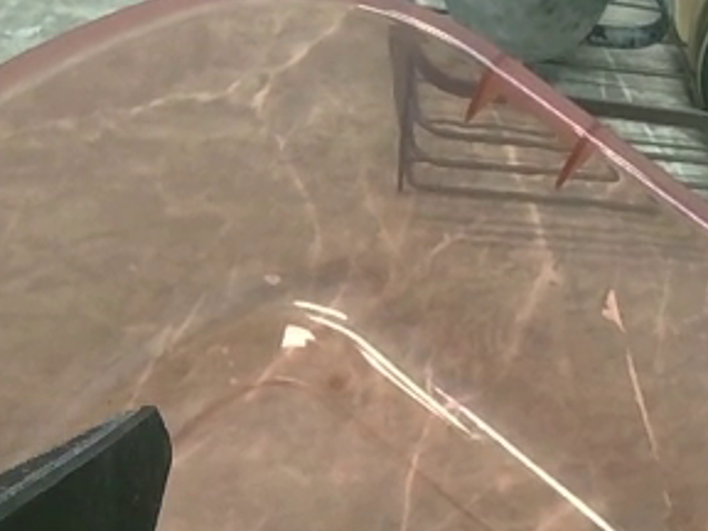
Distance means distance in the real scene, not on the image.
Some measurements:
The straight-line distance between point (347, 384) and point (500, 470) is 80 mm.
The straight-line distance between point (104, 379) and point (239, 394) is 57 mm.
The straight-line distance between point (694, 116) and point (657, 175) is 113 mm.
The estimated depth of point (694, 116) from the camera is 428 mm.
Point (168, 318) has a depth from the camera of 435 mm.
